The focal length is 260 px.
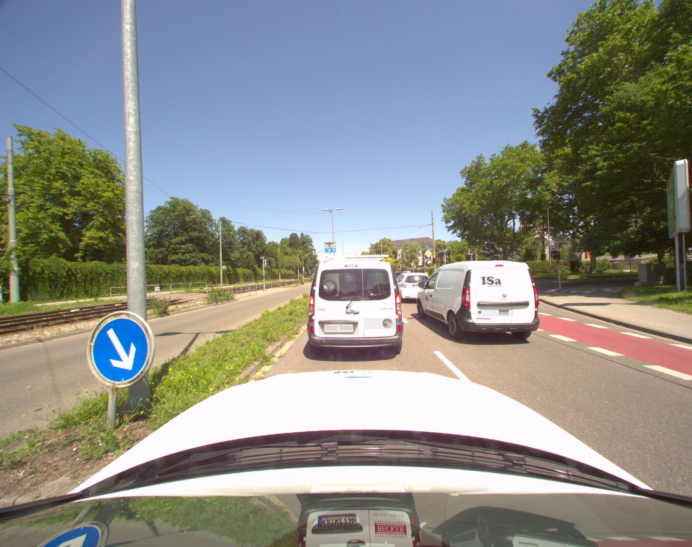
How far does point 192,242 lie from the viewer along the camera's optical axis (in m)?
44.6

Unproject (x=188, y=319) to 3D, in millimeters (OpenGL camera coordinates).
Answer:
(-6134, -1780, -9783)

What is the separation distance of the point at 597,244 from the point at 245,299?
87.1ft

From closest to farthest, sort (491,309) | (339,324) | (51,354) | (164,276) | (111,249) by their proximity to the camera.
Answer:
(339,324) < (491,309) < (51,354) < (111,249) < (164,276)

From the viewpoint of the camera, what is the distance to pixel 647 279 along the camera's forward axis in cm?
1695

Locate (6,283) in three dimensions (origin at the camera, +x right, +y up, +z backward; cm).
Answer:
(-2153, -70, -1620)

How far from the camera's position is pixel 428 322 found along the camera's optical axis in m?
7.80

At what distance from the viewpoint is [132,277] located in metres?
25.3

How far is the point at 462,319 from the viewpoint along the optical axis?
548cm

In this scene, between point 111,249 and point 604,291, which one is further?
point 111,249

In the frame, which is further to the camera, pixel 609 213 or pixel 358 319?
pixel 609 213

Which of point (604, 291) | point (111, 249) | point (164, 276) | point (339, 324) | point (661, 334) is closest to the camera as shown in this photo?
point (339, 324)

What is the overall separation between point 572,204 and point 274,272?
213 feet

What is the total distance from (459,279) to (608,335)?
383 cm

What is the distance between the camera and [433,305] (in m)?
7.36

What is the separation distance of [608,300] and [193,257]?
155 ft

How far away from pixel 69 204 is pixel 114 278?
23.0 ft

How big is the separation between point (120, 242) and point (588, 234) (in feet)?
126

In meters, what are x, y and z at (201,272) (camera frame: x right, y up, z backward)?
(-21.48, -0.01, -37.33)

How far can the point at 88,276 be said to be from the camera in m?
21.1

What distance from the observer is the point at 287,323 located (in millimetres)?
6795

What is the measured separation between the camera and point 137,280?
25.8 meters
